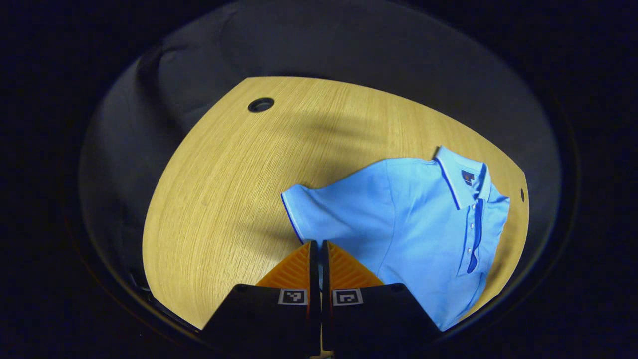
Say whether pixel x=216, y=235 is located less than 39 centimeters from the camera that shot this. Yes.
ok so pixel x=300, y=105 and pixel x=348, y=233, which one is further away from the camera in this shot Pixel x=300, y=105.
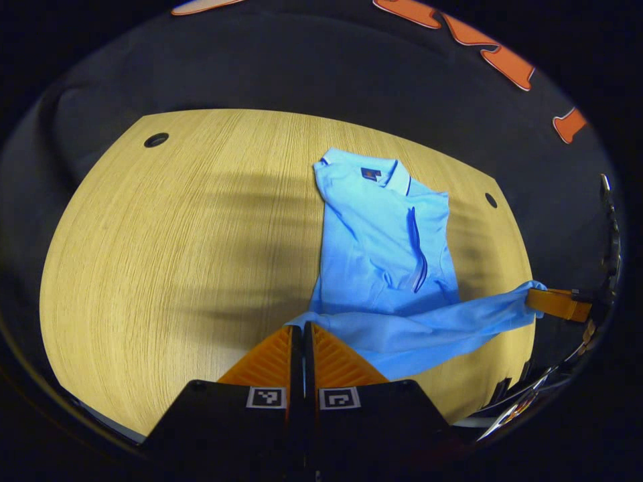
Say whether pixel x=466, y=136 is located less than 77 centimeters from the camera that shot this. Yes.
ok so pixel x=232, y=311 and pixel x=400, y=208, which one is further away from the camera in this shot Pixel x=400, y=208.
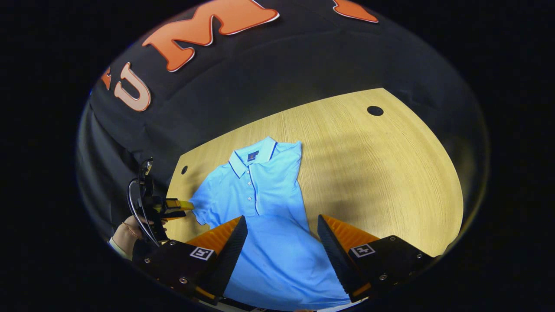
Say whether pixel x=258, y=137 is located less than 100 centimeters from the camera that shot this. Yes.
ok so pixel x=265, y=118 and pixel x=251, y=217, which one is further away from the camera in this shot Pixel x=265, y=118.
